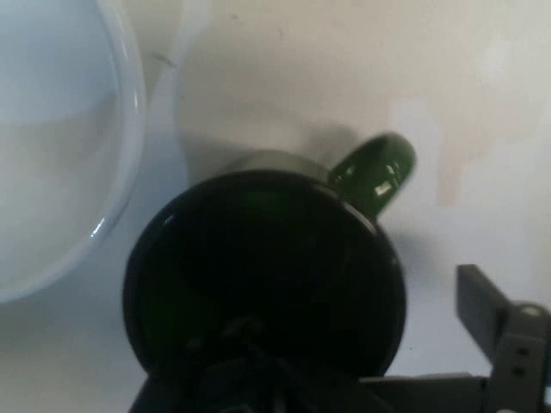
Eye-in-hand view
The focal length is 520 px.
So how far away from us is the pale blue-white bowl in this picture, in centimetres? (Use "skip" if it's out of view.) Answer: 22cm
